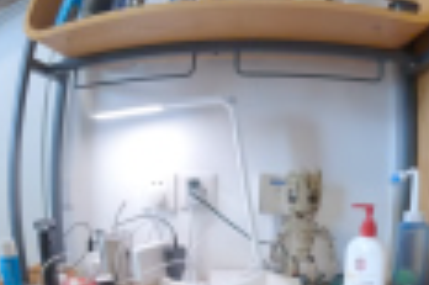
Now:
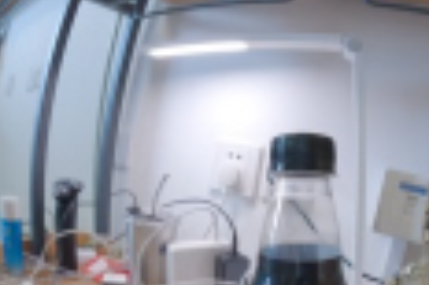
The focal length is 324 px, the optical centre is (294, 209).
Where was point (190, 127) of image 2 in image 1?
[121, 167]
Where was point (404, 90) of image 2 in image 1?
[265, 121]
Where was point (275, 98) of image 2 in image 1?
[181, 138]
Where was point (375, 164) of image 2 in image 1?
[253, 172]
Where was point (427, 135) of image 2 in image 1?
[283, 147]
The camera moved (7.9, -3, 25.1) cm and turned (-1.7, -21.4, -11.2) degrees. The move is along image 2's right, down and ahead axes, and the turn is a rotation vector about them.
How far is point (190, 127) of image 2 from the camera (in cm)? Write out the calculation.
Match in image 1: (121, 167)
Lens distortion: too large to triangulate
Depth ≈ 54.7 cm
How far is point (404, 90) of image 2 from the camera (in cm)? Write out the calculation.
Match in image 1: (265, 121)
Lens distortion: too large to triangulate
Depth ≈ 43.6 cm
